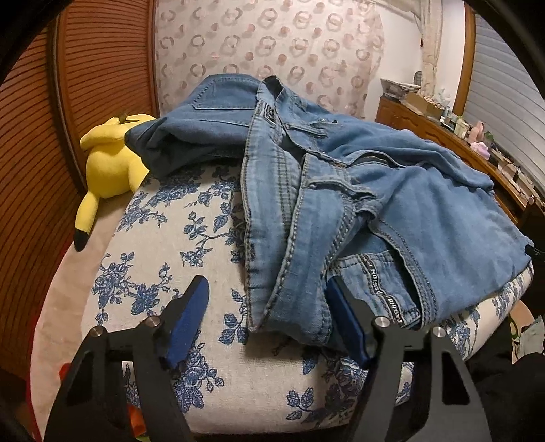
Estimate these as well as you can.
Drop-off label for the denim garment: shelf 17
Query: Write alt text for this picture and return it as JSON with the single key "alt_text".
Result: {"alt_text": "Denim clothing lying across a white seat with a blue floral print, seen from just behind a robot gripper's black fingers."}
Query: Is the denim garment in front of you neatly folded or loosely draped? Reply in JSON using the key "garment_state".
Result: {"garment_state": "loosely draped"}
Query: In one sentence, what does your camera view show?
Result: A blue denim garment is draped over a padded seat with a blue floral pattern, with black gripper fingers in the foreground and a yellow plush toy off to the left.
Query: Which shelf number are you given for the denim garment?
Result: The denim garment goes on shelf 17.
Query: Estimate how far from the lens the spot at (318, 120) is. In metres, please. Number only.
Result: 0.264
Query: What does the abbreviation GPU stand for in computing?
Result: Graphics processing unit
